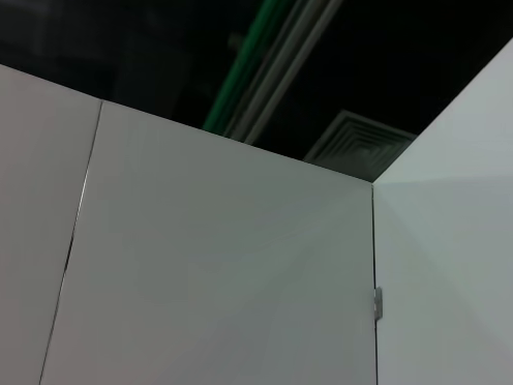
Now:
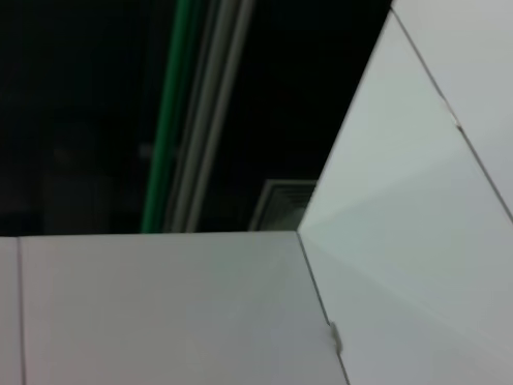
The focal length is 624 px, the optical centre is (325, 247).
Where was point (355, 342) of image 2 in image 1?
[395, 316]
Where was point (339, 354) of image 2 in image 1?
[376, 321]
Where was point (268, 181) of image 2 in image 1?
[343, 111]
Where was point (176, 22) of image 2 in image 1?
out of view
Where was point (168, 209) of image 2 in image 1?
[237, 107]
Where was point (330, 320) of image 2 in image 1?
[377, 285]
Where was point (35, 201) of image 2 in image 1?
[115, 56]
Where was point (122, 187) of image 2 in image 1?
[201, 70]
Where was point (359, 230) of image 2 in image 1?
[440, 208]
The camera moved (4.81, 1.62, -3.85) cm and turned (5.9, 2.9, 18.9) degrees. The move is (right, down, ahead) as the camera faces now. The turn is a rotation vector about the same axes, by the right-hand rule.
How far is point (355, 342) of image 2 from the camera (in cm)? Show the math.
Same point in image 1: (395, 316)
Lens distortion: small
Without the rotation = (395, 316) rotated by (-5.9, -2.9, -18.9) degrees = (394, 359)
Parallax in x = 394 - 355 = 39 px
Pixels from centre = 394 - 325 = 69 px
Depth = (focal length * move right - pixels from centre * move ahead) / parallax = (624 * 4.81 - 69 * (-3.85)) / 39 = (3001.44 - (-265.65)) / 39 = 3267.09 / 39 = 83.8 cm
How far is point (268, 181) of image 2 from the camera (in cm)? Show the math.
Same point in image 1: (343, 111)
Lens distortion: small
Without the rotation = (343, 111) rotated by (-5.9, -2.9, -18.9) degrees = (278, 182)
Parallax in x = 278 - 268 = 10 px
Pixels from centre = 278 - 325 = -47 px
Depth = (focal length * move right - pixels from centre * move ahead) / parallax = (624 * 4.81 - (-47) * (-3.85)) / 10 = (3001.44 - 180.95) / 10 = 2820.49 / 10 = 282.0 cm
